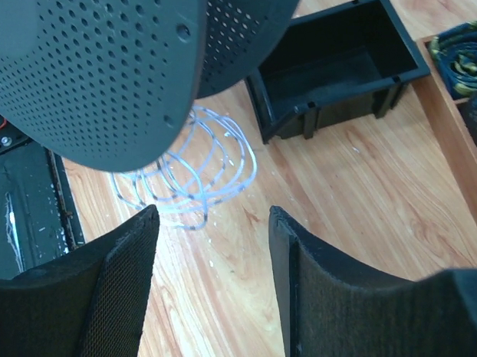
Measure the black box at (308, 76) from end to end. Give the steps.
Physical span ≈ 18.5 cm
Edge pixels: (250, 95), (414, 43)
Span in the image = √((414 - 250)² + (95 - 43)²) = 172 px
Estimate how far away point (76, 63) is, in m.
0.11
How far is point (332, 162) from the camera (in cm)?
39.7
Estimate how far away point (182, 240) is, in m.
0.40
